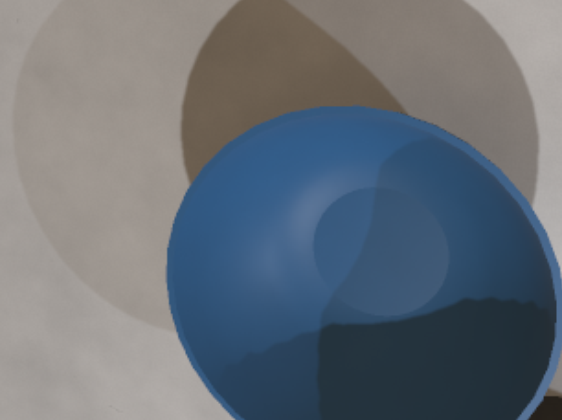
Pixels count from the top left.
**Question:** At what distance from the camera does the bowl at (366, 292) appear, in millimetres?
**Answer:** Depth: 329mm.

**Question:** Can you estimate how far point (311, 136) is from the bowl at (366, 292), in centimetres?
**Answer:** Around 8.3cm.

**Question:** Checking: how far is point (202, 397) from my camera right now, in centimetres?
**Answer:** 38.3cm or so.

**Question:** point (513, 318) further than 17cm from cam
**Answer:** Yes

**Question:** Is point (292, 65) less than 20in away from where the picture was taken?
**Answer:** Yes

